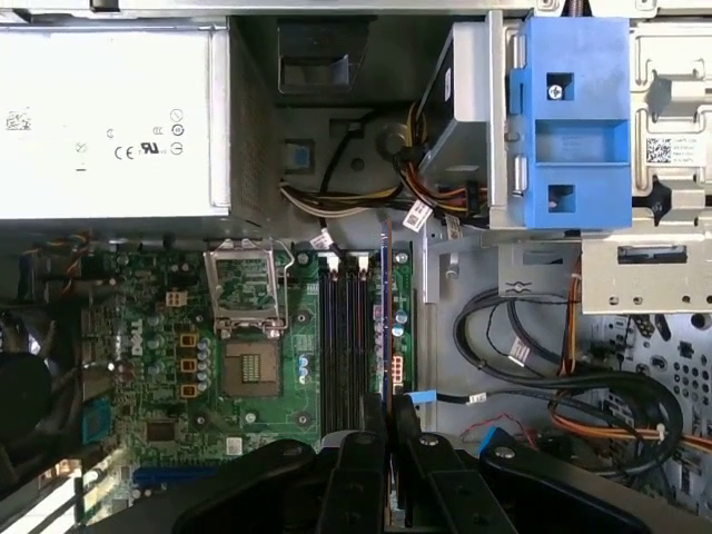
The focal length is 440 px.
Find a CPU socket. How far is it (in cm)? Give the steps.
Pixel: (251, 367)
Endpoints: (223, 369), (279, 369)
Apparent span = 279 - 223 = 56 px
True span ≈ 4.1 cm
Distance from the camera = focal length * true span / apparent span = 440 * 4.1 / 56 = 32.2 cm
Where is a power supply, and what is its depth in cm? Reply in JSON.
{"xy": [111, 122], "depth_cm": 17.7}
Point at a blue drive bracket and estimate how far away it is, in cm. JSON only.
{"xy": [573, 110], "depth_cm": 16.7}
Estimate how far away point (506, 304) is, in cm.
33.5
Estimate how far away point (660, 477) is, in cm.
25.0
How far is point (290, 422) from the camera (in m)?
0.323
